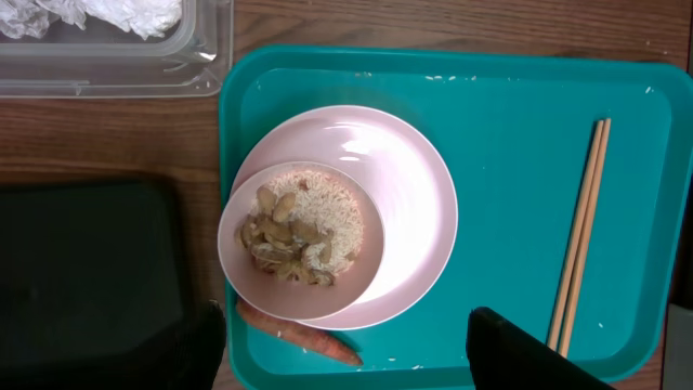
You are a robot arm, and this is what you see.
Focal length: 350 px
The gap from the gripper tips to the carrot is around 8.7 inches.
